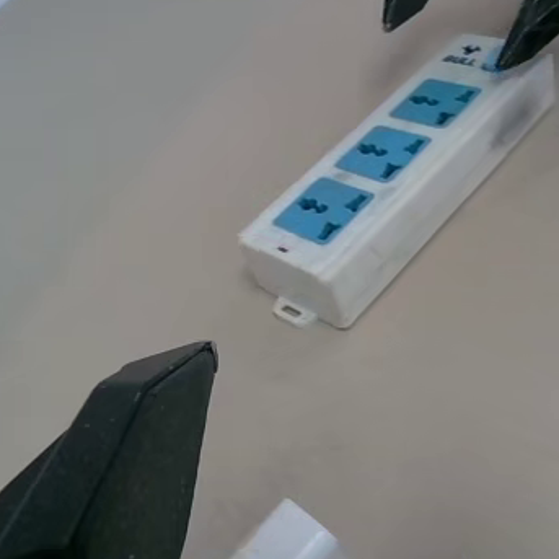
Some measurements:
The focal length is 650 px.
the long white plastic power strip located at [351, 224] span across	6.2 cm.
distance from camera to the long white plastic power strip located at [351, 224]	26.6 cm.
